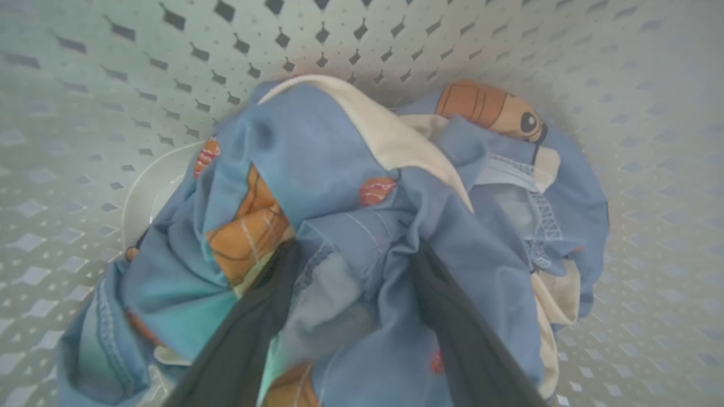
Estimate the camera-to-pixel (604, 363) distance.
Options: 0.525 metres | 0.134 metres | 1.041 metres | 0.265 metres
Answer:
0.134 metres
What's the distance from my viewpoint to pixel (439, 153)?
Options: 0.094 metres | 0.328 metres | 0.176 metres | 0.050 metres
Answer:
0.094 metres
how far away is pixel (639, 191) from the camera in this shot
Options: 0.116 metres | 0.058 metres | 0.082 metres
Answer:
0.116 metres
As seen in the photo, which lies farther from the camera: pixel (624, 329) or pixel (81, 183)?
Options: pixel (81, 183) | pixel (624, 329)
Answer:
pixel (624, 329)
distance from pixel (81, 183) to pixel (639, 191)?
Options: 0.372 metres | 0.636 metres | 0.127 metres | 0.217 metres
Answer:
0.217 metres
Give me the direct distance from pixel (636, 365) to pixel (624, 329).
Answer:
0.016 metres
